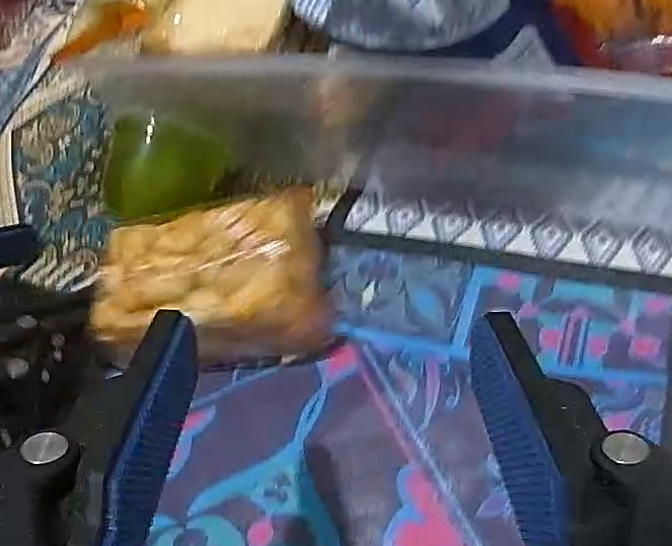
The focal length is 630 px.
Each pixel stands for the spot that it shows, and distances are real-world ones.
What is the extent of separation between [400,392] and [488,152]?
0.251 ft

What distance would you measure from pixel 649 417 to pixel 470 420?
2.00 inches

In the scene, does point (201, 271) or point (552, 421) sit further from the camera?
point (201, 271)

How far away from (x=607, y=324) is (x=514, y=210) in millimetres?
53

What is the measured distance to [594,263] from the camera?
0.621 ft

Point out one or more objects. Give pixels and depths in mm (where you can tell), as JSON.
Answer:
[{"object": "green snack", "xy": [156, 163], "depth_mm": 227}, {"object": "cracker bag", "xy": [217, 275], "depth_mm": 186}, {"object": "clear plastic bin", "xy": [653, 133]}]

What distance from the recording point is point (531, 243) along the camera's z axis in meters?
0.20

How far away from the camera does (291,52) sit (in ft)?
0.65

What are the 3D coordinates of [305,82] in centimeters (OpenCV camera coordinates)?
(-0.9, -5.7, 18.1)

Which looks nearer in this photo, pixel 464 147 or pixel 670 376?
pixel 670 376

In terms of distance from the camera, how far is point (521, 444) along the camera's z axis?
0.09m

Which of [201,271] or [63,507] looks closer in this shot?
[63,507]

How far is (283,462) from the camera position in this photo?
0.592 feet

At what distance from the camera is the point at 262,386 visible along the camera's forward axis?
0.649ft

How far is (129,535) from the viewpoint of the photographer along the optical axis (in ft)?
0.24

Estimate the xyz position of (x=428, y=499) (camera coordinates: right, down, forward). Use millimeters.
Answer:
(25, 63, 163)

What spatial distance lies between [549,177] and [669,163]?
1.57 inches

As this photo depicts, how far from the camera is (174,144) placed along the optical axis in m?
0.23
